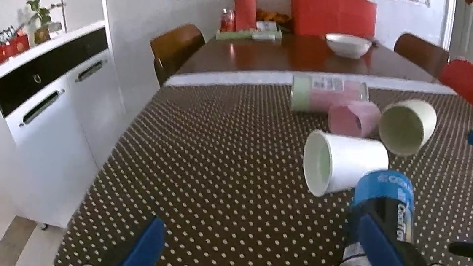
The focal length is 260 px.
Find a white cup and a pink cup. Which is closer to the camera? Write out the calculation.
White cup: at (334, 161), depth ≈ 25.6 cm
Pink cup: at (355, 119), depth ≈ 35.4 cm
Comparison: 25.6 < 35.4
Closer to the camera: white cup
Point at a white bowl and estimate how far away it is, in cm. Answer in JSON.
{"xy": [346, 45], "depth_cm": 80.1}
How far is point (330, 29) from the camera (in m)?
1.11
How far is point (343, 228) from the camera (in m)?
0.26
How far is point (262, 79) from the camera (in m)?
0.61
